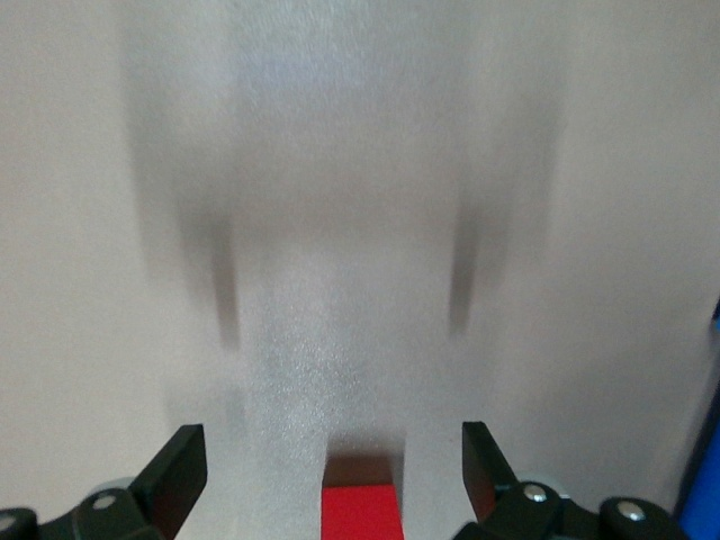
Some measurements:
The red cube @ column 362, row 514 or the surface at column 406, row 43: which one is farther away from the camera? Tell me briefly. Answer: The red cube @ column 362, row 514 sits farther back.
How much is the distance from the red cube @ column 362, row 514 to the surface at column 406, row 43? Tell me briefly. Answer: About 189 mm apart.
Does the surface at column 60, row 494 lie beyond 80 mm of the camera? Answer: Yep
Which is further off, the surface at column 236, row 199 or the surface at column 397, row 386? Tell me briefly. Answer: The surface at column 397, row 386 is the more distant one.
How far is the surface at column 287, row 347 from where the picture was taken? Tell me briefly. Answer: Somewhere near 183 mm.
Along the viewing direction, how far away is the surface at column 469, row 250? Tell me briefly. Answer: Looks like 174 mm.
